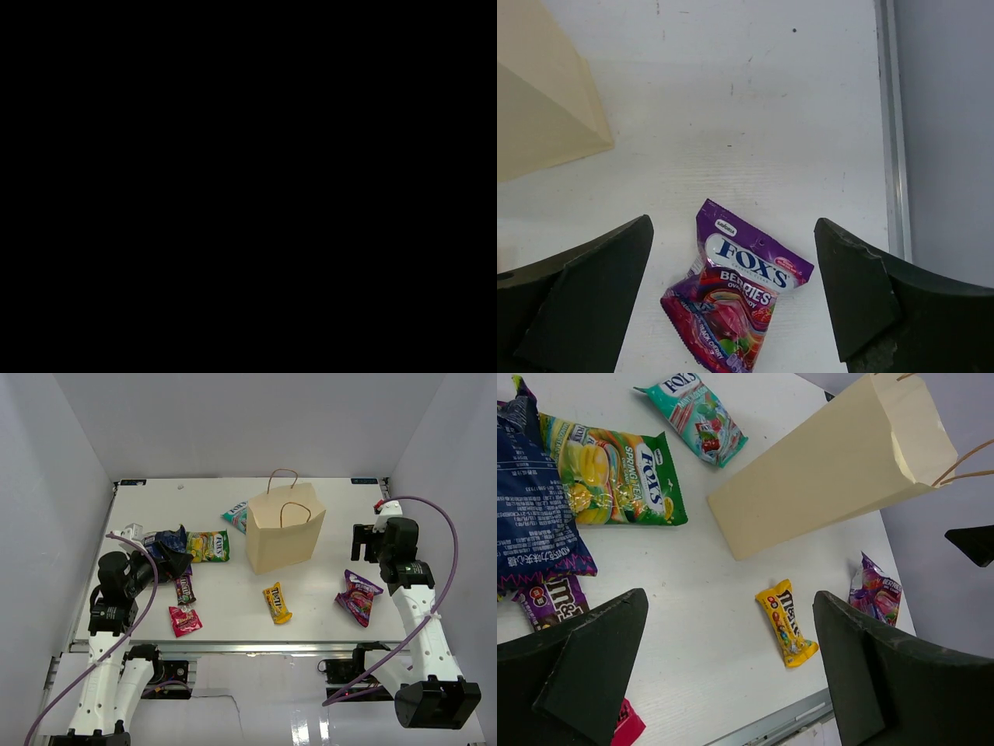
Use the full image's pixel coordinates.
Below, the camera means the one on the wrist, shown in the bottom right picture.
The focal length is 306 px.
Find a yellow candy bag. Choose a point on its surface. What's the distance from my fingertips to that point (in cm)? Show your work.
Where the fingertips would meet: pixel (728, 596), depth ≈ 14.9 cm
Yellow candy bag: pixel (786, 622), depth ≈ 46.6 cm
Ahead = object depth - fingertip depth = 46.6 - 14.9 = 31.7 cm
Right of the fingertips ≈ 7.7 cm
Down from the fingertips ≈ 7.4 cm
Distance = sqrt(ahead^2 + right^2 + down^2) = sqrt(31.7^2 + 7.7^2 + 7.4^2) = 33.5 cm
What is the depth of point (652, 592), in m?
0.381
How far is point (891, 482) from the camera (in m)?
0.292
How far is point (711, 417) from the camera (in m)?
0.470
